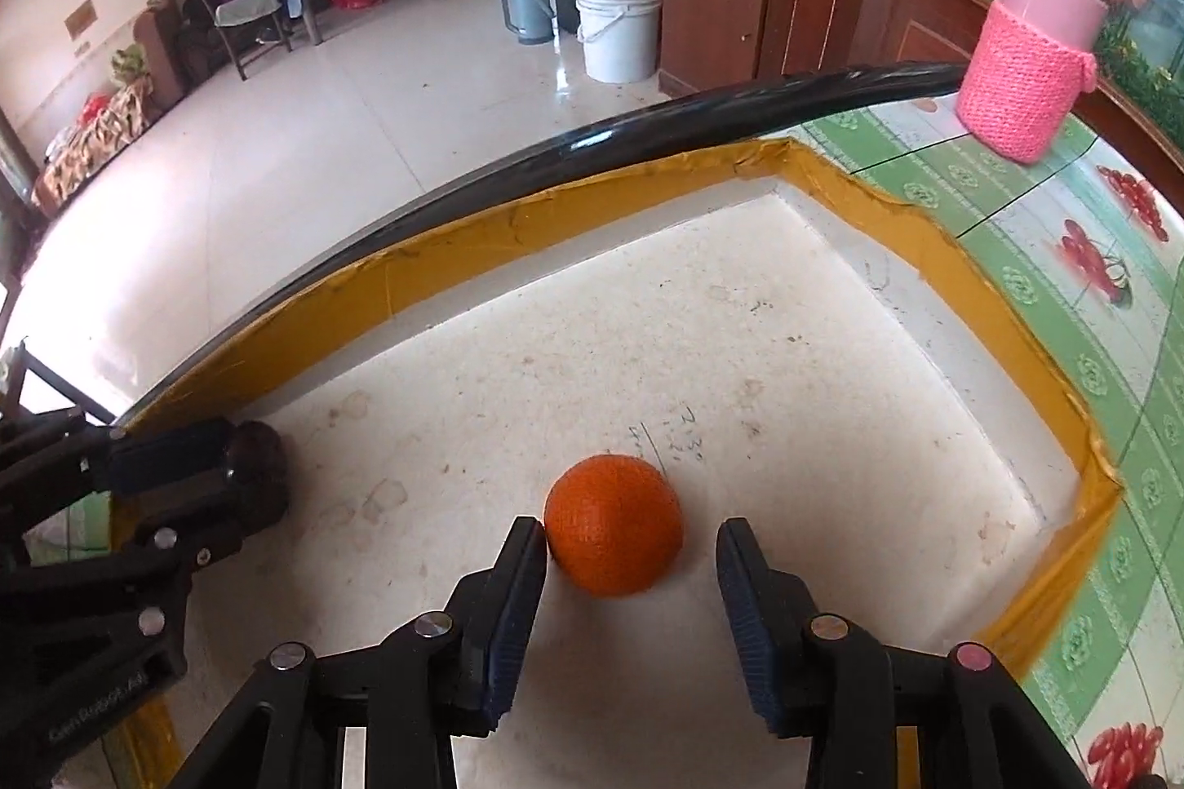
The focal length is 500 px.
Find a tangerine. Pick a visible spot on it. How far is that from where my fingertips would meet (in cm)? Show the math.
Where the fingertips would meet: pixel (629, 539), depth ~ 12.9 cm
Tangerine: pixel (614, 520), depth ~ 11.3 cm
Forward = object depth - fingertip depth = 11.3 - 12.9 = -1.6 cm
Right of the fingertips ~ -0.4 cm
Down from the fingertips ~ -0.9 cm
Distance = sqrt(forward**2 + right**2 + down**2) = sqrt((-1.6)**2 + (-0.4)**2 + (-0.9)**2) = 1.9 cm
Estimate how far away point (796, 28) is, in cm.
98.8
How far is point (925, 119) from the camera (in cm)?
24.6
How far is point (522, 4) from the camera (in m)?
1.590
